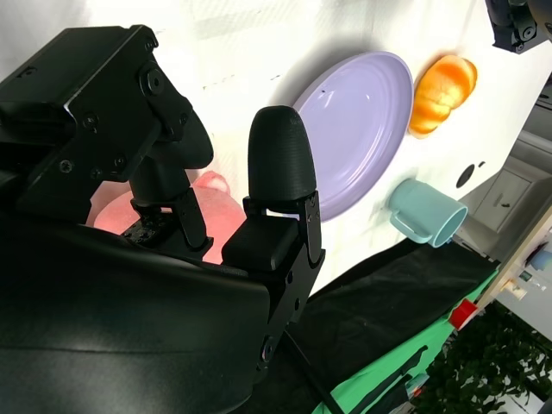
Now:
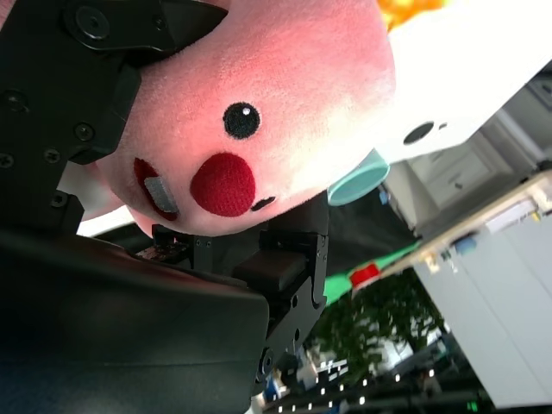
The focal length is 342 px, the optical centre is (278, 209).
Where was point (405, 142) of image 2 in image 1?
[458, 186]
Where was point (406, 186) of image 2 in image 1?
hidden
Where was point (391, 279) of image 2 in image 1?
[477, 323]
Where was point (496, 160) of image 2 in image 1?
[531, 171]
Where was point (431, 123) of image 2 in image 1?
[472, 165]
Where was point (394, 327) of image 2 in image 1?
[506, 376]
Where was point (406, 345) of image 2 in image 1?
[530, 395]
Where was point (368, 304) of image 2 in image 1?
[465, 358]
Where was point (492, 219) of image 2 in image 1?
out of view
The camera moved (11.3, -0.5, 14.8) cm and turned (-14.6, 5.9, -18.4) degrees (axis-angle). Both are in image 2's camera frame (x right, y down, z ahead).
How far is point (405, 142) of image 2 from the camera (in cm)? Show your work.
Match in image 1: (458, 186)
Lens distortion: small
Corrected for the turn = (458, 186) rotated by (14.6, -5.9, 18.4) degrees = (432, 153)
Shift in x = 432 − 405 = 27 px
Pixels from centre = 432 − 278 = 154 px
Depth = (focal length × move right − pixels from centre × move ahead) / shift = (342 × 11.3 − 154 × 14.8) / 27 = (3864.6 − 2279.2) / 27 = 1585.4 / 27 = 58.7 cm
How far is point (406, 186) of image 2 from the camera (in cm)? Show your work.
Match in image 1: hidden, so can't triangulate
Depth by eye ≈ 212.0 cm
